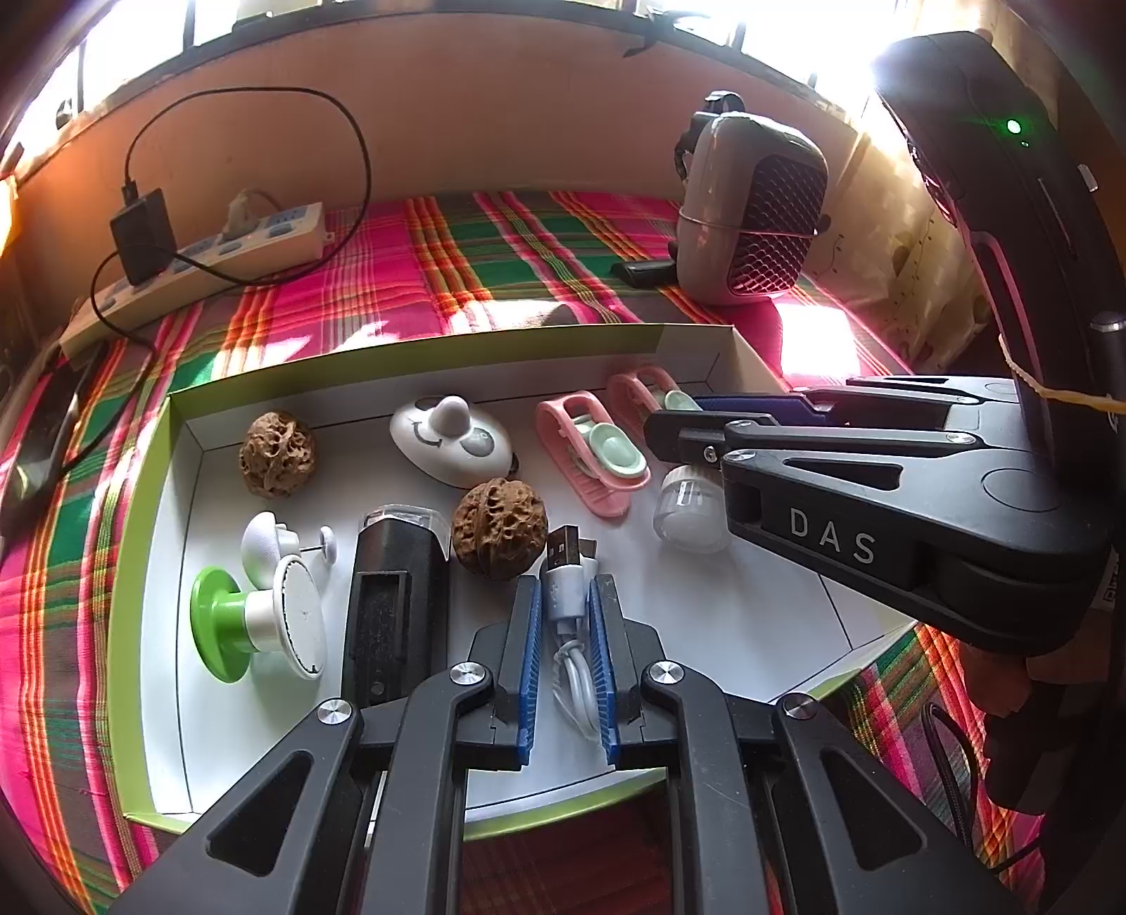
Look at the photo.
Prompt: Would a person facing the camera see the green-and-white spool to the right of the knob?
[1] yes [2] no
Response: 1

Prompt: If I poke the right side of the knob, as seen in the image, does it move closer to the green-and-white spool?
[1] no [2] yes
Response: 2

